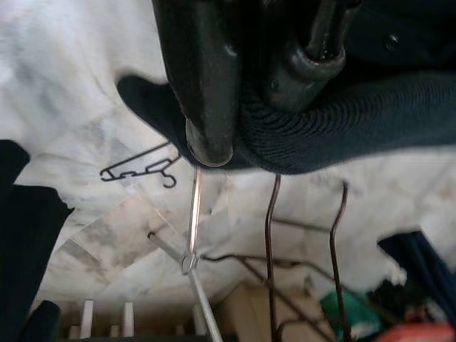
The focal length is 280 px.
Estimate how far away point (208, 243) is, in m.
1.272
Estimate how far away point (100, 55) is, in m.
0.690
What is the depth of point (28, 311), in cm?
57.0
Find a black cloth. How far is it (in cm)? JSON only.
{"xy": [409, 249], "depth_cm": 63.2}
